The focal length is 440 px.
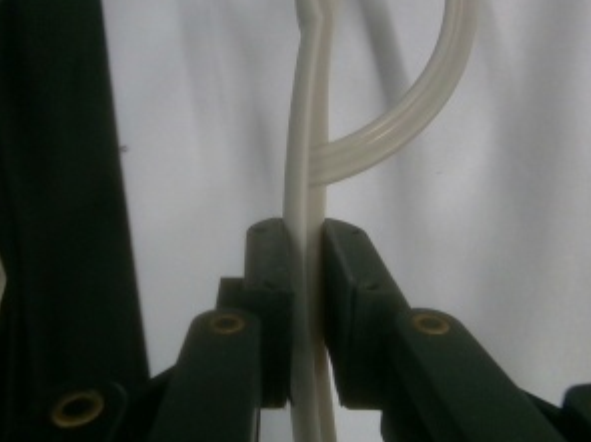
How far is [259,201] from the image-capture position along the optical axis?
0.172 m

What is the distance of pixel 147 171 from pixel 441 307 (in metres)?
0.127

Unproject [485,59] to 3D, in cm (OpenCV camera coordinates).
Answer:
(7.4, -6.4, 17.6)

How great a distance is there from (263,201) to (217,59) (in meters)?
0.066

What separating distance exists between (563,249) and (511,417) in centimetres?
13.0

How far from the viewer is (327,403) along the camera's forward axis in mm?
93

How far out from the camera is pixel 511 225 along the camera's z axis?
16.5 cm

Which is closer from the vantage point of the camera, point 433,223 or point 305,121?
point 305,121

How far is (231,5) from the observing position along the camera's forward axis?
0.189 meters

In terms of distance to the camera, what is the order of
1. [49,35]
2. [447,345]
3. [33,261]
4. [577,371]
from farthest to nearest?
[49,35], [33,261], [577,371], [447,345]

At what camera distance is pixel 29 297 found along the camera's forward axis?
0.793 ft

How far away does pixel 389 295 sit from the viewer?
76 mm

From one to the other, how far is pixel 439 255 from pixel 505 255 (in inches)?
0.90

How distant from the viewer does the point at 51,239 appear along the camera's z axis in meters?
0.250

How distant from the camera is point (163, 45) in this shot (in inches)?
7.38

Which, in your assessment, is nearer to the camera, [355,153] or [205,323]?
[205,323]

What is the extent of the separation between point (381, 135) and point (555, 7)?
108 mm

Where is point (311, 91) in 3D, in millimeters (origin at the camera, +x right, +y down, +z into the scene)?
(4, -35, 117)

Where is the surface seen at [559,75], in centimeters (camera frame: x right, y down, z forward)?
(10.0, -5.6, 17.3)

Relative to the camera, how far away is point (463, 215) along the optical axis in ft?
0.546

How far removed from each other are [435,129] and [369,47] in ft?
0.143

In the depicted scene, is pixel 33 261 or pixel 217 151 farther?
pixel 33 261

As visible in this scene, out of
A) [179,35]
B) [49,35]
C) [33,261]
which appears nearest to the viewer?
[179,35]
